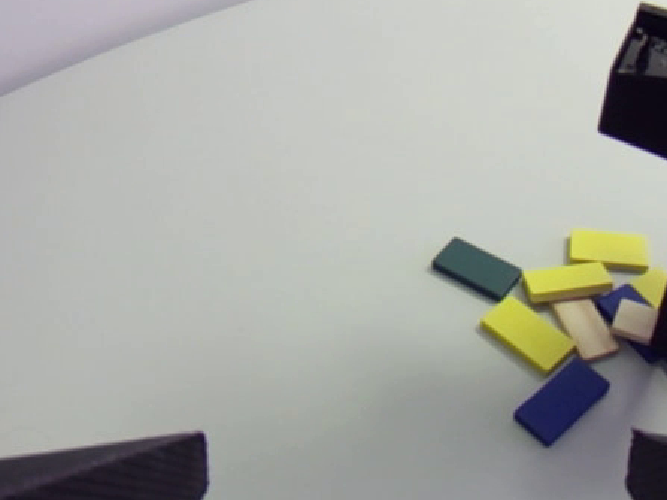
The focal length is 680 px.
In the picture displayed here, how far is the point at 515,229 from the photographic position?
0.357m

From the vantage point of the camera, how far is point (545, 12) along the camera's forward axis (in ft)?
1.694

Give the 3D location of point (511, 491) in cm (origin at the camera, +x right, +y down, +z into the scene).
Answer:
(7.1, 9.9, 25.8)

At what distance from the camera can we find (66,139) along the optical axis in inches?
19.21

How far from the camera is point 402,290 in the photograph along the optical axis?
34.0 cm

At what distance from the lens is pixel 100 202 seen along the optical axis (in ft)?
1.405

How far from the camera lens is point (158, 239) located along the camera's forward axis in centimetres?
39.3

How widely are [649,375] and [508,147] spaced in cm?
17.6

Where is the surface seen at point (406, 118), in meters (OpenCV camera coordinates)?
(0.047, -0.086, 0.438)

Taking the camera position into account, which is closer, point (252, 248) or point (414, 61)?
point (252, 248)

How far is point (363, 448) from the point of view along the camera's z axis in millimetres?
284

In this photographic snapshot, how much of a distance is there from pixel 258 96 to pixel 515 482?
0.328 meters

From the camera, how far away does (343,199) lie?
1.288ft

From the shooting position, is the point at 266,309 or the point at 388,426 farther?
the point at 266,309

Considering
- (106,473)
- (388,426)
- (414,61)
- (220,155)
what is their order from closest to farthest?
1. (106,473)
2. (388,426)
3. (220,155)
4. (414,61)

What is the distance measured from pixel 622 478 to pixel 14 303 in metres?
0.344

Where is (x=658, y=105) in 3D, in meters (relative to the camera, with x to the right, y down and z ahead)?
(0.103, -0.048, 0.197)

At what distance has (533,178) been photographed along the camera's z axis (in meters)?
0.381

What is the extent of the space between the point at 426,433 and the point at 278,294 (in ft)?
0.364

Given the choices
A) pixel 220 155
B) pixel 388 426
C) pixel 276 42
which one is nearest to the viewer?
pixel 388 426

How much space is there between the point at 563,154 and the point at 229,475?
265 mm

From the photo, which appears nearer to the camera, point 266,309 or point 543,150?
point 266,309

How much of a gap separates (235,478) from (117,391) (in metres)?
0.083
